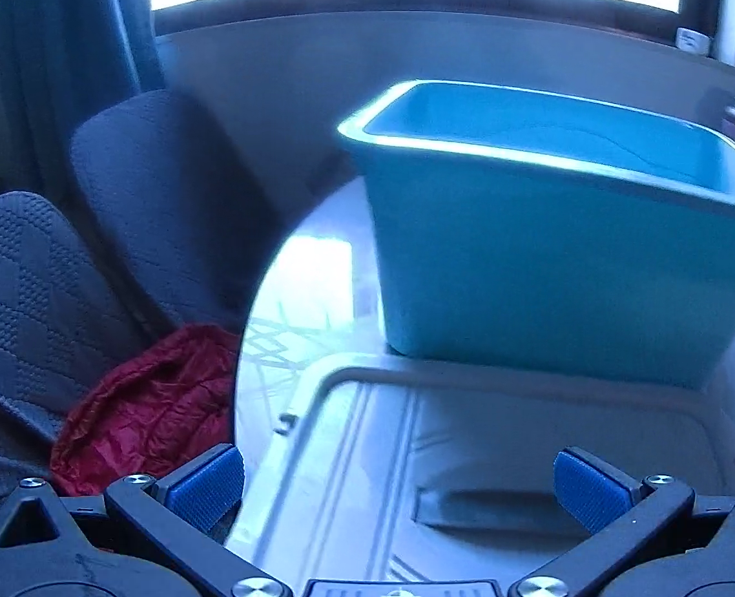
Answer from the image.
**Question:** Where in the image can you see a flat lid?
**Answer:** <408, 437>

